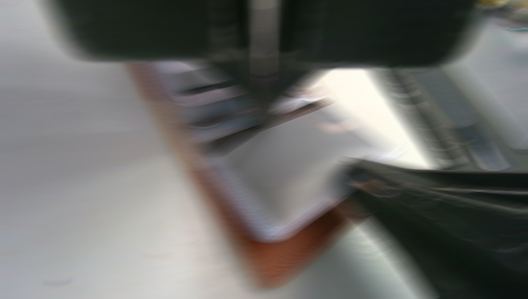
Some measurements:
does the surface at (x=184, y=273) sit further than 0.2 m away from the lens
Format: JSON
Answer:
{"answer": false}
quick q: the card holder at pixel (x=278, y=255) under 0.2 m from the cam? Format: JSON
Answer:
{"answer": true}
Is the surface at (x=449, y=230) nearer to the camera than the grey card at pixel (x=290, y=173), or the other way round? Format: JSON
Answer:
{"answer": "surface at (x=449, y=230)"}
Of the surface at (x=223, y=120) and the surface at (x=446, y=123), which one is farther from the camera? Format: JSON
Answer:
{"answer": "surface at (x=446, y=123)"}
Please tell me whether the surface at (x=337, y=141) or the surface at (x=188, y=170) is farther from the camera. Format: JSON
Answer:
{"answer": "surface at (x=337, y=141)"}
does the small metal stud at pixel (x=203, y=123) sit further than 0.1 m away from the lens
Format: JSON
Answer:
{"answer": true}
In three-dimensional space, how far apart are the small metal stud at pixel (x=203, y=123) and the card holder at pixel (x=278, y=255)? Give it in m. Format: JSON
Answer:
{"answer_m": 0.070}
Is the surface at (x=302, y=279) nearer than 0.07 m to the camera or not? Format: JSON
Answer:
{"answer": false}
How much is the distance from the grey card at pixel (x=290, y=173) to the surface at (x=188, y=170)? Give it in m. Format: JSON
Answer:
{"answer_m": 0.047}
